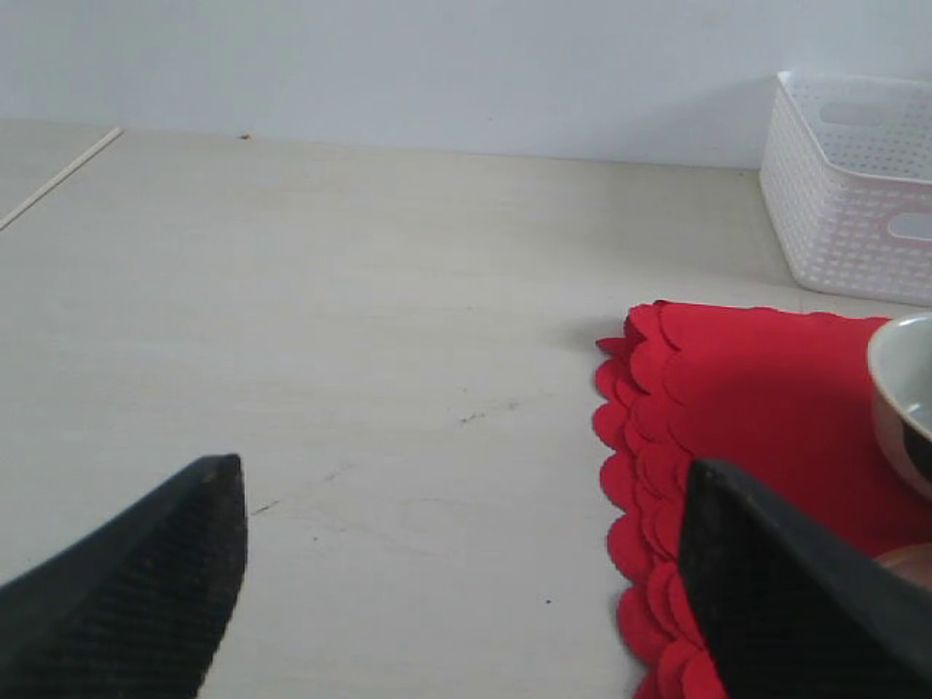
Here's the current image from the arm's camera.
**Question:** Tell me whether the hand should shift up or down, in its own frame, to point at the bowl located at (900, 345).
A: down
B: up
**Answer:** A

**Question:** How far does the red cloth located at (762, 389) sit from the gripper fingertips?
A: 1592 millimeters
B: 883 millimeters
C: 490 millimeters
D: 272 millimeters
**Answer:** D

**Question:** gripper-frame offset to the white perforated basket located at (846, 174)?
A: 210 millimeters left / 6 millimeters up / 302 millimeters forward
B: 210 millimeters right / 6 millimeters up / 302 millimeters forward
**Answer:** B

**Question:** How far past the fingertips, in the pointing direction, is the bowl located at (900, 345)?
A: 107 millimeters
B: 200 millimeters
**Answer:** B

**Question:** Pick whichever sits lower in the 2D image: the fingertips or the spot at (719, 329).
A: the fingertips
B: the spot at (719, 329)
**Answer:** A

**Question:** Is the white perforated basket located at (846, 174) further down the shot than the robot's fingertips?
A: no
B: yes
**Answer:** A

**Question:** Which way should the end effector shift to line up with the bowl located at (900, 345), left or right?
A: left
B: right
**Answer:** B

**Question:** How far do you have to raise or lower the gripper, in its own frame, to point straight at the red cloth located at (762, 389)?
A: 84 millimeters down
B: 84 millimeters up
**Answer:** A

